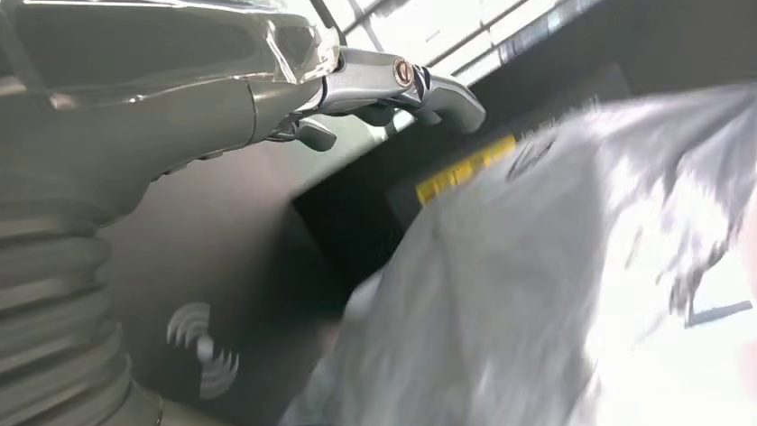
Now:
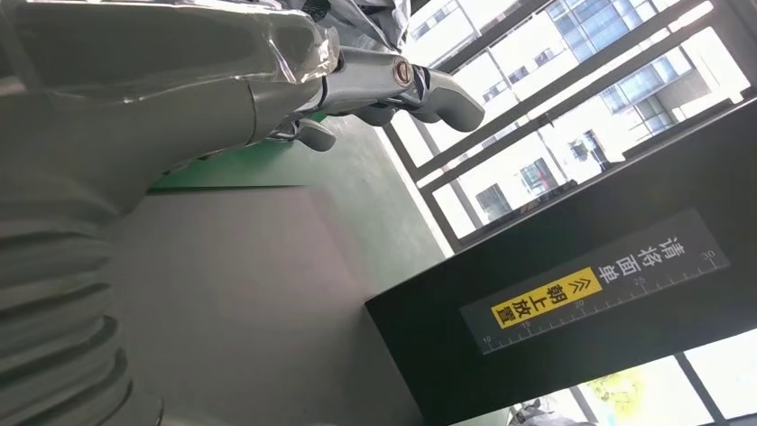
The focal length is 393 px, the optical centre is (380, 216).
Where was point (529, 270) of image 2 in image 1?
[453, 143]
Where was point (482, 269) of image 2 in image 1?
[405, 146]
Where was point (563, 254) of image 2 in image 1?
[487, 123]
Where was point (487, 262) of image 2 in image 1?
[411, 137]
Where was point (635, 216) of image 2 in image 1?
[562, 74]
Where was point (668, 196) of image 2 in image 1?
[595, 49]
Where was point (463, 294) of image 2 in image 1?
[387, 175]
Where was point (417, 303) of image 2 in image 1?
[341, 189]
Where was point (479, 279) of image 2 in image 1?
[403, 157]
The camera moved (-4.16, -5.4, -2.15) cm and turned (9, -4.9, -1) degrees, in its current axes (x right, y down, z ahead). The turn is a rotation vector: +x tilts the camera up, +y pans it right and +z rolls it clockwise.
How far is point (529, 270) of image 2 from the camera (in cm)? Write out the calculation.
In image 1: (453, 143)
Lens distortion: small
Corrected for the turn = (453, 143) rotated by (-9, 4.9, 1) degrees = (488, 206)
Disparity in y = 206 - 270 = -64 px
Pixels from centre = 206 - 216 = -10 px
Depth = (focal length * move down - pixels from centre * move ahead) / disparity = (393 * (-5.4) - (-10) * (-2.15)) / (-64) = (-2122.2 - 21.5) / (-64) = -2143.7 / (-64) = 33.5 cm
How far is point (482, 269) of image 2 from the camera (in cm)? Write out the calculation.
In image 1: (405, 146)
Lens distortion: small
Corrected for the turn = (405, 146) rotated by (-9, 4.9, 1) degrees = (439, 209)
Disparity in y = 209 - 269 = -60 px
Pixels from centre = 209 - 216 = -7 px
Depth = (focal length * move down - pixels from centre * move ahead) / disparity = (393 * (-5.4) - (-7) * (-2.15)) / (-60) = (-2122.2 - 15.05) / (-60) = -2137.25 / (-60) = 35.6 cm
